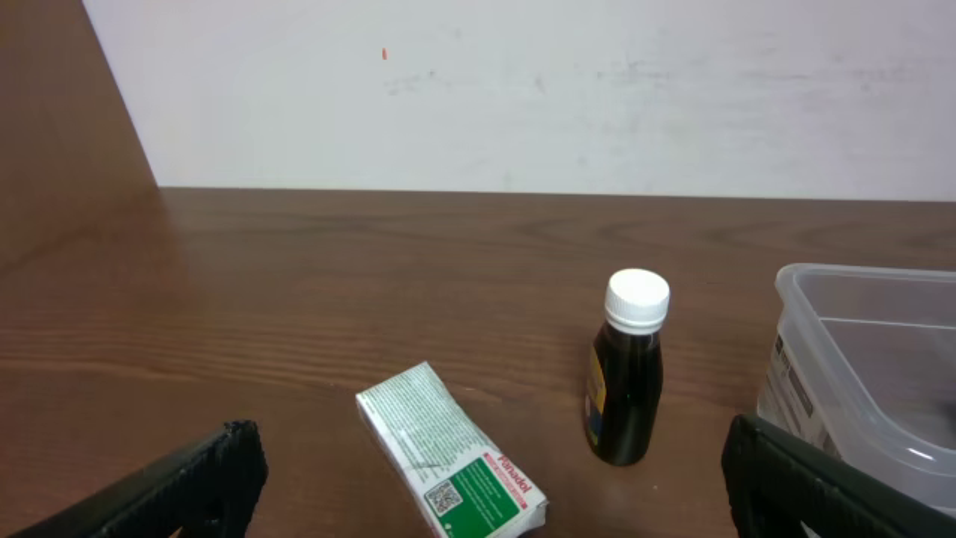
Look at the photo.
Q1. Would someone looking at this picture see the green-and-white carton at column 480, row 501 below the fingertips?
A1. yes

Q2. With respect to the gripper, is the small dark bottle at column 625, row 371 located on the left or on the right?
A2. right

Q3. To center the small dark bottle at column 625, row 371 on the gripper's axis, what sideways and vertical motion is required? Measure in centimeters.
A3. right 7.2 centimeters / down 8.0 centimeters

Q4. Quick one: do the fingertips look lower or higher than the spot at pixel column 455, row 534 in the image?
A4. higher

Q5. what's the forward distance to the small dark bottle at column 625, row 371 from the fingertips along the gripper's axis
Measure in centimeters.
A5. 12.5 centimeters

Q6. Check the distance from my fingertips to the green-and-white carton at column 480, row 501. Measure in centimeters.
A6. 15.3 centimeters

